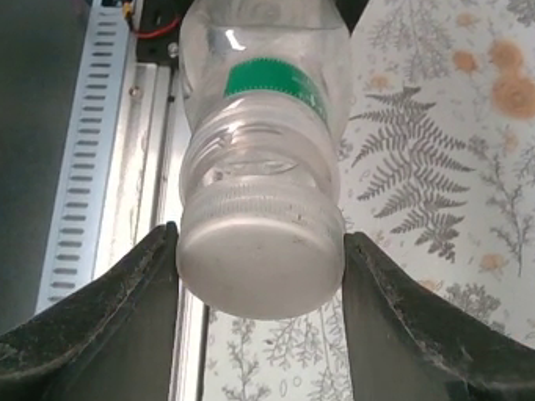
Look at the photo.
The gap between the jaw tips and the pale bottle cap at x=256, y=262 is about 10 millimeters.
